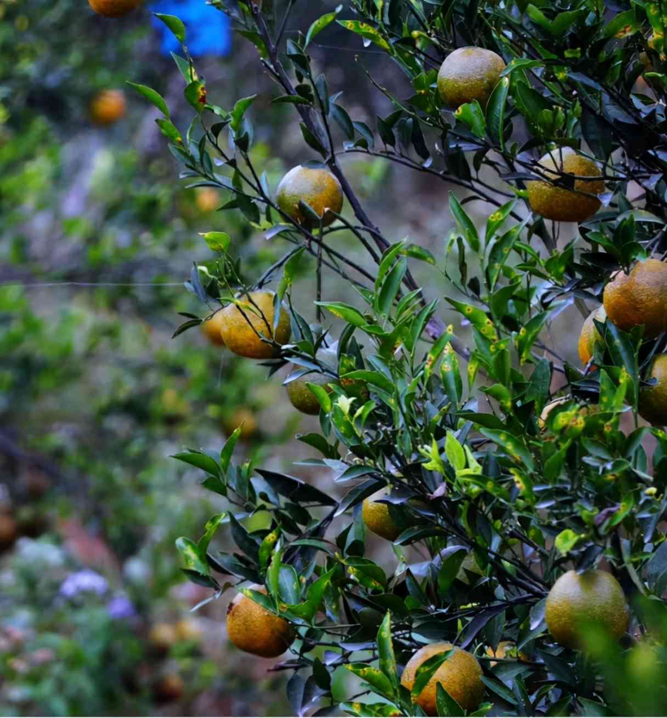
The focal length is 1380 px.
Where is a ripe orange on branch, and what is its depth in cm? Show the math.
Position in the image: (563, 195)
Endpoints: (546, 218), (584, 157)
Span in pixels = sqrt((584 - 546)^2 + (218 - 157)^2) = 72 px
Physical span: about 6.3 cm
Distance = focal length * physical span / span in pixels = 1380 * 6.3 / 72 = 120.8 cm
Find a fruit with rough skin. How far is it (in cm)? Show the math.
Position in the image: (585, 606)
Endpoints: (544, 615), (625, 597)
Span in pixels = sqrt((625 - 544)^2 + (615 - 597)^2) = 83 px
Physical span: about 6.0 cm
Distance = focal length * physical span / span in pixels = 1380 * 6.0 / 83 = 99.8 cm
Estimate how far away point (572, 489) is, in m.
1.015
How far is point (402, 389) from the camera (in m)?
1.115
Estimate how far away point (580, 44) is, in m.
1.105
